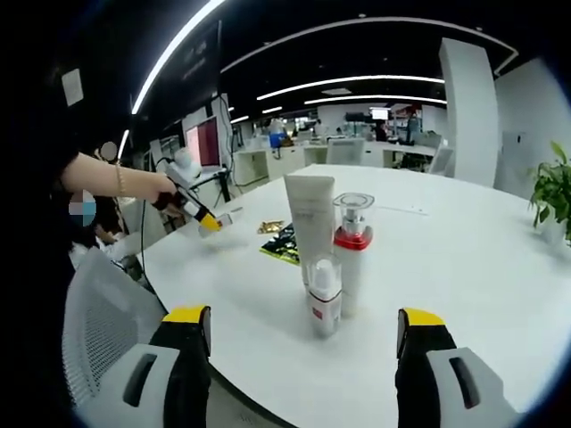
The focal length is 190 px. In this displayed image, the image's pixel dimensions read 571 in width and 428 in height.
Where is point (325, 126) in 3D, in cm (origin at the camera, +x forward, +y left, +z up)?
(533.9, -88.7, 304.9)

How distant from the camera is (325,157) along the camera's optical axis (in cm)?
272.5

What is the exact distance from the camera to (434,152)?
2050 mm

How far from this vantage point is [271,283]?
0.324m

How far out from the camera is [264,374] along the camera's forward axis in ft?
0.569

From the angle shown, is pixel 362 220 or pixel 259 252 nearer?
pixel 362 220

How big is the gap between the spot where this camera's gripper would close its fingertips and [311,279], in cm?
5.2

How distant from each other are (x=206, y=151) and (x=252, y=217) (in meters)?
0.455

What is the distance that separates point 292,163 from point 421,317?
296.9cm

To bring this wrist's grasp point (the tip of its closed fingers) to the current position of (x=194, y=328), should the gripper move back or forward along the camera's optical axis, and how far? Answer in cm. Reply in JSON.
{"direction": "back", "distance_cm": 5.3}

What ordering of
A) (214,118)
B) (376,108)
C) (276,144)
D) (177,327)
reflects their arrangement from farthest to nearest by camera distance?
(376,108), (276,144), (214,118), (177,327)

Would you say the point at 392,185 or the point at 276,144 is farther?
the point at 276,144

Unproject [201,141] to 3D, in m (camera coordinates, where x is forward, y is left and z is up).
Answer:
(0.762, 0.460, 0.393)

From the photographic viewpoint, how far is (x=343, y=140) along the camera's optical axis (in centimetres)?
183.8

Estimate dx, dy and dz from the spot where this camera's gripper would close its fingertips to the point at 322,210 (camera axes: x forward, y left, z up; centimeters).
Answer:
(7.6, -1.7, 6.9)

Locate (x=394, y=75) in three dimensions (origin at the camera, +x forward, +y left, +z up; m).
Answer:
(3.217, -2.500, 3.783)

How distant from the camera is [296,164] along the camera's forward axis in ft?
9.273

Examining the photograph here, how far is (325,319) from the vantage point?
0.630ft

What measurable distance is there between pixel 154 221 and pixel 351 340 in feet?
6.336

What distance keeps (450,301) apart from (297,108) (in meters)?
6.101

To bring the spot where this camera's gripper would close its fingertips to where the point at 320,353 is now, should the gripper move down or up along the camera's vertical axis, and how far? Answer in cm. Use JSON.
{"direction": "down", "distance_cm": 10.9}

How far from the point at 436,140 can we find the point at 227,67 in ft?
14.780

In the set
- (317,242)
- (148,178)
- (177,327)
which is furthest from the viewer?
(148,178)

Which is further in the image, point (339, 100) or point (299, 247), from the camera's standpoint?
point (339, 100)

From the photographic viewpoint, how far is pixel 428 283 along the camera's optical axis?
258mm

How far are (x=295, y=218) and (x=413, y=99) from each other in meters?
6.391

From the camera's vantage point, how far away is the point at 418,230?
40.7 cm
